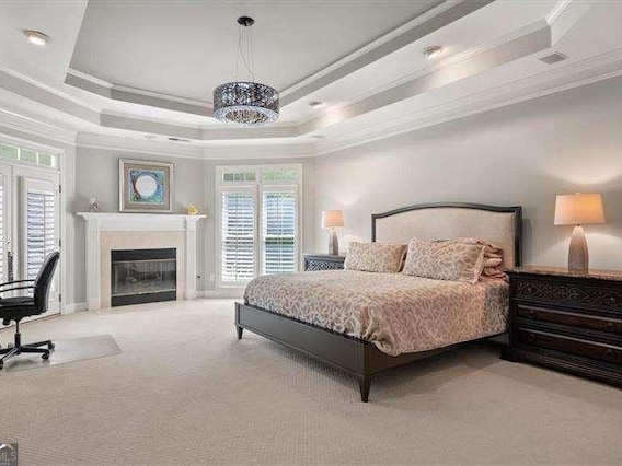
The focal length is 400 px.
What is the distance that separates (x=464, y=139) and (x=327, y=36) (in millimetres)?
2091

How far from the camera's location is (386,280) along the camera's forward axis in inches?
161

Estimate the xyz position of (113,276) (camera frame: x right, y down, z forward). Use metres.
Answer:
(-3.25, 0.71, 6.48)

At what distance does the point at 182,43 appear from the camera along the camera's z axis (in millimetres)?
4051

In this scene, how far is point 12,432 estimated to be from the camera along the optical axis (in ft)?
8.10

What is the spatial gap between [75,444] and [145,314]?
3.76 metres

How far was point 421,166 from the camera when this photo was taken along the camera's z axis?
5387mm

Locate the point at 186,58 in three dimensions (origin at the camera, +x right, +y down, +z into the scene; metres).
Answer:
(-1.39, -1.95, 4.42)

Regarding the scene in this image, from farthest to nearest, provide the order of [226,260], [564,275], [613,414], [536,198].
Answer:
[226,260] → [536,198] → [564,275] → [613,414]

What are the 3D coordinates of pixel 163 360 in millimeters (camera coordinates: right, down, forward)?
(-1440, 1246, 3865)

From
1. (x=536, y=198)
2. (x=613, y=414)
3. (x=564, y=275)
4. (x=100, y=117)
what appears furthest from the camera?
(x=100, y=117)

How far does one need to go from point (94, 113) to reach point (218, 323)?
11.5 feet

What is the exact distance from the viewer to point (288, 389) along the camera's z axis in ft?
10.4

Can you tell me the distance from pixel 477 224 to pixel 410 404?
247 centimetres

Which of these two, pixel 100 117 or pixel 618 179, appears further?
pixel 100 117

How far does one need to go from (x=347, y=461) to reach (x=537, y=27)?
3.70 meters

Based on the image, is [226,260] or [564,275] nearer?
[564,275]

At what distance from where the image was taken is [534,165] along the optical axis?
4255 mm

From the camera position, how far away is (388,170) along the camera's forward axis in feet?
19.2

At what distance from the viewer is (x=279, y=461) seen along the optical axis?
2193 millimetres

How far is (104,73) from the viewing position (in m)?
4.81

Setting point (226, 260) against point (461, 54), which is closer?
point (461, 54)

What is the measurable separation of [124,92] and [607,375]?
612 centimetres
